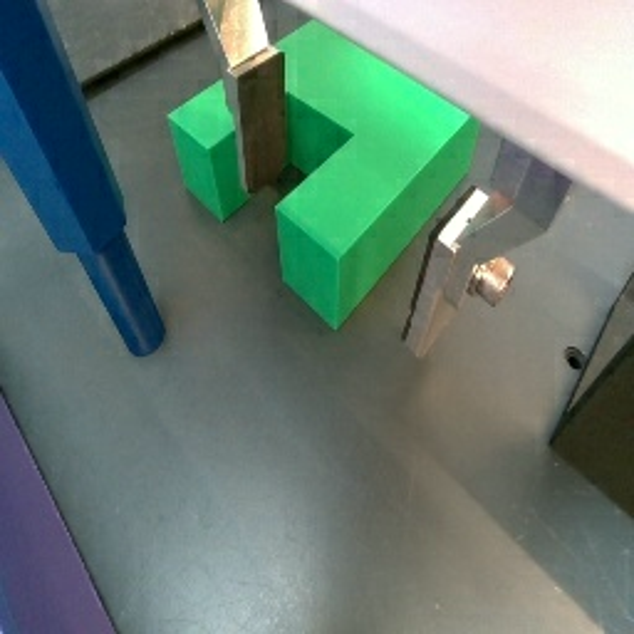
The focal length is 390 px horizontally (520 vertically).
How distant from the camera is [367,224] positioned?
13.4 centimetres

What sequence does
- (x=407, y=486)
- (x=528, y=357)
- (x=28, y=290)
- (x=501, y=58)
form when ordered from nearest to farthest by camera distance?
(x=501, y=58), (x=407, y=486), (x=528, y=357), (x=28, y=290)

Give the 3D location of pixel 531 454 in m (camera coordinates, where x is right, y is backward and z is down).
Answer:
(0.072, -0.125, 0.033)

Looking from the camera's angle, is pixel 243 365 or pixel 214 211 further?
pixel 214 211

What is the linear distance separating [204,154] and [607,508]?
6.72 inches

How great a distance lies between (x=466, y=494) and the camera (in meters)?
0.120

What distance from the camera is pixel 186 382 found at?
14.2cm

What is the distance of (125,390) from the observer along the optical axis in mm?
141

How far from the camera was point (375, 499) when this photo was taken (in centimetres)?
12.1

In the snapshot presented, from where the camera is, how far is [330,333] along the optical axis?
150 mm

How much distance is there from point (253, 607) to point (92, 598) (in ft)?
0.138

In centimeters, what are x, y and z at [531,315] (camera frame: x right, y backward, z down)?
(8.7, -15.1, -0.1)

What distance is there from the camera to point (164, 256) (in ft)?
0.561

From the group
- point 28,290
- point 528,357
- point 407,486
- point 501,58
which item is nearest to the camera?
point 501,58

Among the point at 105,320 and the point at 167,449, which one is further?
the point at 105,320

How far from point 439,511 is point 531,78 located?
0.304 ft

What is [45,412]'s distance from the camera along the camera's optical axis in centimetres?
13.7

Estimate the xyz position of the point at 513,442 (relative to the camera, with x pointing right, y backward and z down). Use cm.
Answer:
(6.8, -12.8, 3.0)

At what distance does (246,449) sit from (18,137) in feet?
0.290

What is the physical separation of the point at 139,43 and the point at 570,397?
10.79 inches

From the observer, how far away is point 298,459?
12.7 centimetres

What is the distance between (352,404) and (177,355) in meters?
0.068

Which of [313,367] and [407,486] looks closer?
[407,486]
